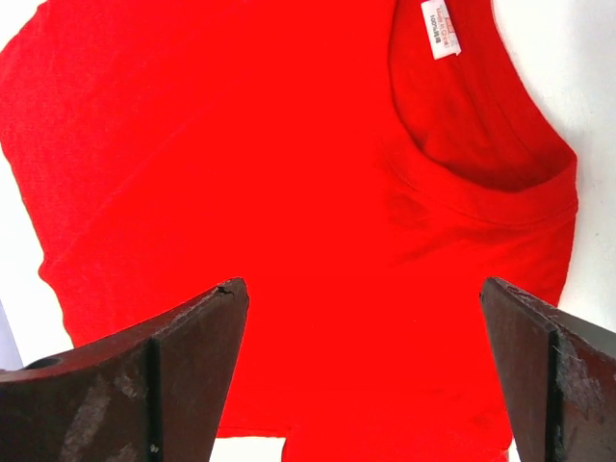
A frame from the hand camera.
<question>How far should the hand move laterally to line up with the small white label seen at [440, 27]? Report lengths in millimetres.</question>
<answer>right by 39</answer>
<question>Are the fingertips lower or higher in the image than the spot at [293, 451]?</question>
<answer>higher</answer>
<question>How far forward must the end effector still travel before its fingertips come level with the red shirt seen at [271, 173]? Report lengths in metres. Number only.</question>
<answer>0.146</answer>
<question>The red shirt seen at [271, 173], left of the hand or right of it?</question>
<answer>left</answer>
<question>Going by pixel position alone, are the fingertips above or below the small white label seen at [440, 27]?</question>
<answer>below</answer>
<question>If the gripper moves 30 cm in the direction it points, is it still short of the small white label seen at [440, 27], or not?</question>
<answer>nope</answer>
